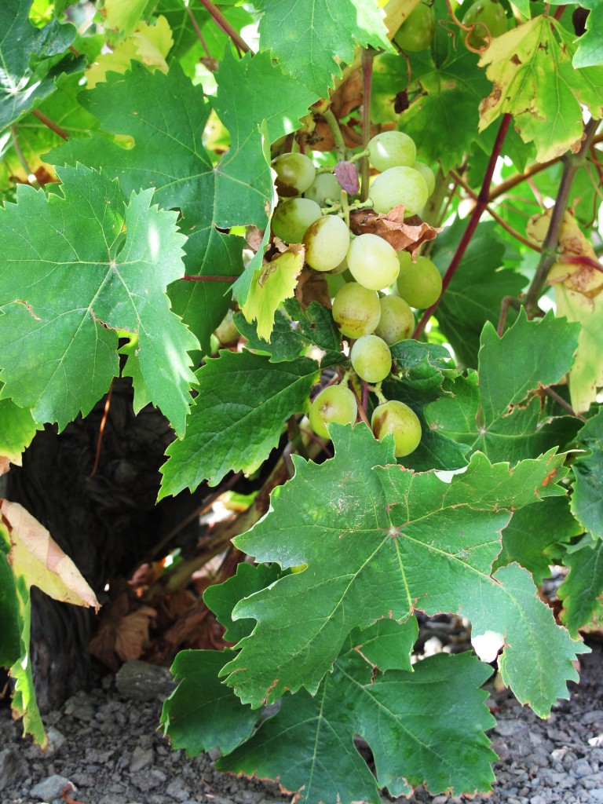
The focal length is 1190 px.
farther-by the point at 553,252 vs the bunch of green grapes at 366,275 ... 105 mm.
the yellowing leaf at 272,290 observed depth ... 428 mm.
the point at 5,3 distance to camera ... 509 mm.
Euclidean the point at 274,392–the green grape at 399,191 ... 92 mm.
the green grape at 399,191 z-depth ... 445 mm.
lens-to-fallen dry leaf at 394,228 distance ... 439 mm.
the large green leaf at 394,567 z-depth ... 444 mm.
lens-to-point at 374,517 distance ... 437 mm.
